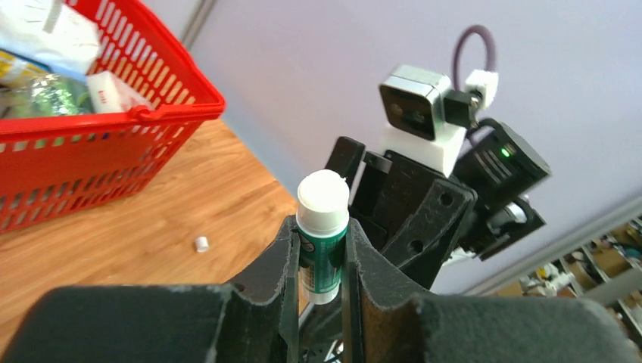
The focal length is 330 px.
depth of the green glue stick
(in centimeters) It's about 11.0 centimetres away.
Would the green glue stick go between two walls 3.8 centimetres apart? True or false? true
